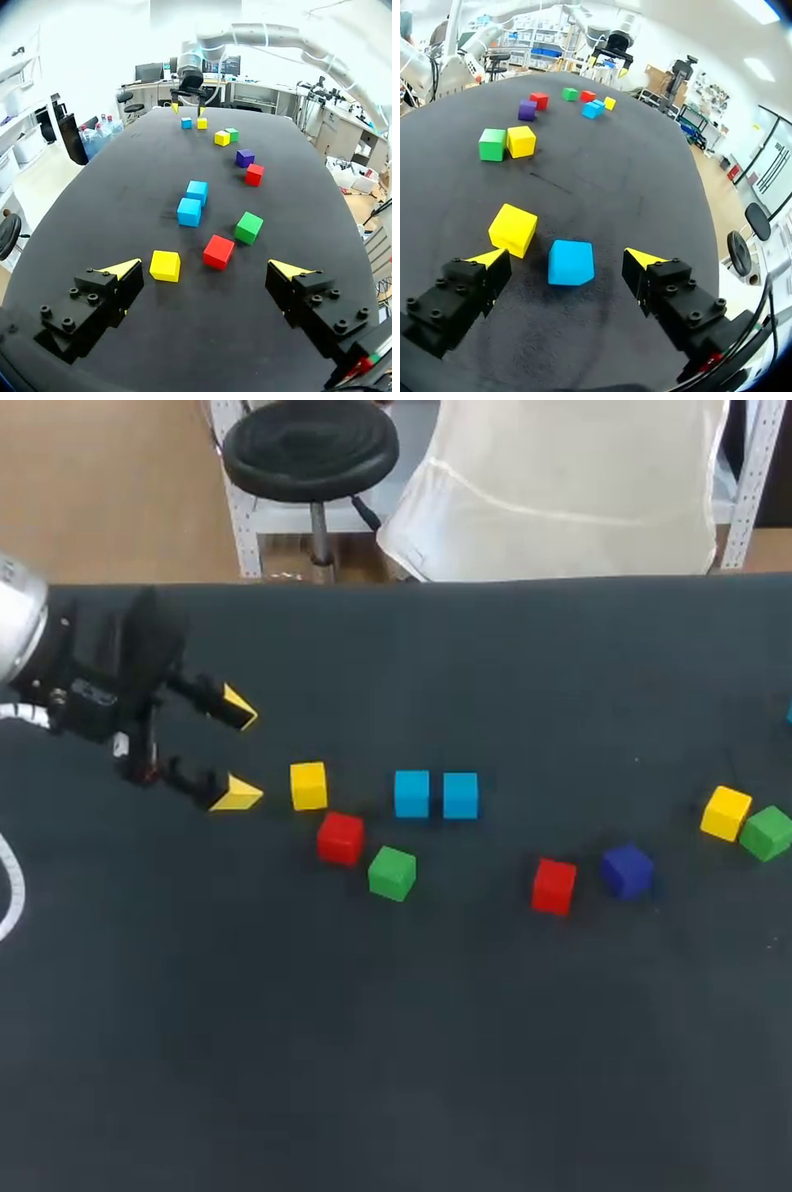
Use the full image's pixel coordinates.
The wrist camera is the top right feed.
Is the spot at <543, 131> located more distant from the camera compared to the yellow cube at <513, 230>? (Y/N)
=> Y
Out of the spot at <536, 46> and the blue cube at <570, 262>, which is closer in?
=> It looks like the blue cube at <570, 262> is nearer.
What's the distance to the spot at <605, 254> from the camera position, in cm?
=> Approximately 16.5 cm.
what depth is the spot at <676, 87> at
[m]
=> Close to 1.967 m.
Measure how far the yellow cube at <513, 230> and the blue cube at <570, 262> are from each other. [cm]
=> Roughly 5.0 cm.
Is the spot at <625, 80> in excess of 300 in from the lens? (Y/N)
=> N
